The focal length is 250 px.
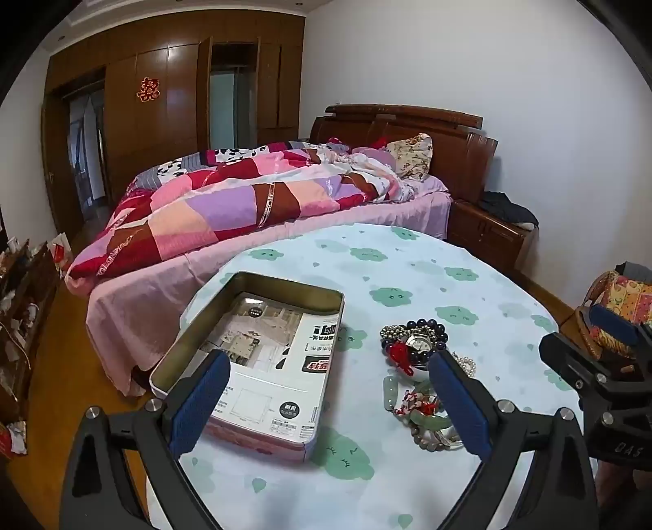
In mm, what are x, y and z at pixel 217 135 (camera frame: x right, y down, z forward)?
(-1712, -2238, 3127)

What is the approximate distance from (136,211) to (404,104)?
7.124 ft

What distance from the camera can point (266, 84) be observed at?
95.70 inches

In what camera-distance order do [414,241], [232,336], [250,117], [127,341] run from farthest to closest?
[250,117] > [127,341] > [414,241] > [232,336]

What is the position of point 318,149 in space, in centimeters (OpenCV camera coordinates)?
(-6.6, -89.0, 152.7)

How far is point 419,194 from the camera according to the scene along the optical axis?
54.42 inches

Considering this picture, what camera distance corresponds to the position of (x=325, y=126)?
240.2 centimetres

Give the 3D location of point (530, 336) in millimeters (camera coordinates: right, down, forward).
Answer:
(315, 87, 291)

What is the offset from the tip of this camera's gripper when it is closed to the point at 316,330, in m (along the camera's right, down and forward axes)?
(-0.016, 0.027, 0.180)

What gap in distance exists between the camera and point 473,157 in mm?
1289

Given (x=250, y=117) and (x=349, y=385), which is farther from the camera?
(x=250, y=117)

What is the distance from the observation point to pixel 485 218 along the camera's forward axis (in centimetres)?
124.8

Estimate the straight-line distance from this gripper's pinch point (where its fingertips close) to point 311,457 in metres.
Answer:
0.128

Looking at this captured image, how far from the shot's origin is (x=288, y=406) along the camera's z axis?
0.218 m

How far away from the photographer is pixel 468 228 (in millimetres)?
1363

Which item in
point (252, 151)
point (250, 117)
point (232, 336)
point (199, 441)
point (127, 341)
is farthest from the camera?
point (250, 117)

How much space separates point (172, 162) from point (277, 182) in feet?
4.166

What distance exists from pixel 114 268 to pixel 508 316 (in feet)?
3.355

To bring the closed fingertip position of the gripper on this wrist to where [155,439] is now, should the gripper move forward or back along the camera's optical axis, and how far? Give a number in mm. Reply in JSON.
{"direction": "back", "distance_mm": 84}

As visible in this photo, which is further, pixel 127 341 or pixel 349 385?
pixel 127 341

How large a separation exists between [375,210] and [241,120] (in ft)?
10.163

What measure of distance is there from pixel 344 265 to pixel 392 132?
1.825m

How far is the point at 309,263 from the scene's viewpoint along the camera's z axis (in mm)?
439

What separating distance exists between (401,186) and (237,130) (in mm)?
3163

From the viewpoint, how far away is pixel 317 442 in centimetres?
19.3

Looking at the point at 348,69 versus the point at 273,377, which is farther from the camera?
the point at 348,69

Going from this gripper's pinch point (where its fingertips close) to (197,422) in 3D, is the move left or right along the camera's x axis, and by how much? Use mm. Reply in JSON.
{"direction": "left", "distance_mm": 47}
